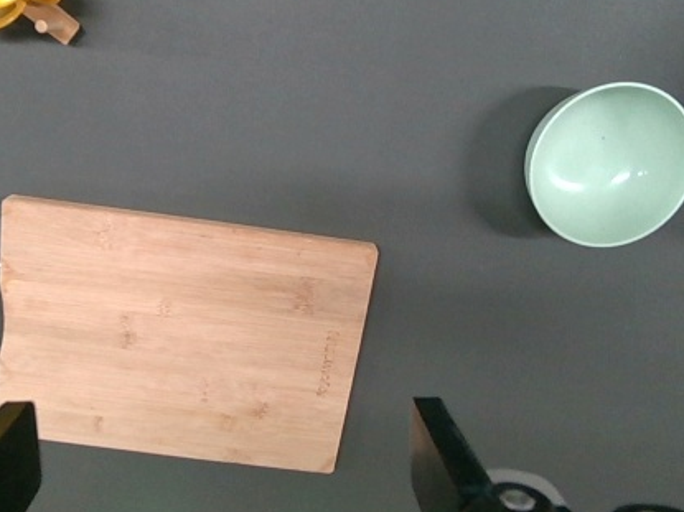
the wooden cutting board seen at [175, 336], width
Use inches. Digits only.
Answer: 12.8
